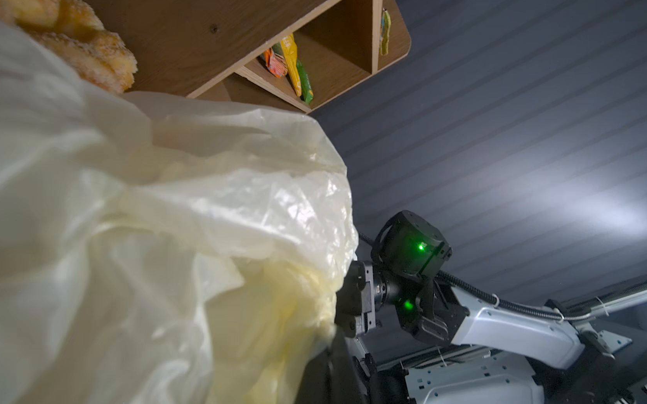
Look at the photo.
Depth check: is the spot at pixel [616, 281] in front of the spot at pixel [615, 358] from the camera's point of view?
No.
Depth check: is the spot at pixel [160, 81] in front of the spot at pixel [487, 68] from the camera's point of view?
Yes.
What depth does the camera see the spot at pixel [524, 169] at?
Somewhere near 62.5 centimeters.
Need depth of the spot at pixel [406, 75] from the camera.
It's roughly 59.6 centimeters from the lens.
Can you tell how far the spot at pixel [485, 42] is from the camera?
Approximately 56.5 centimeters.
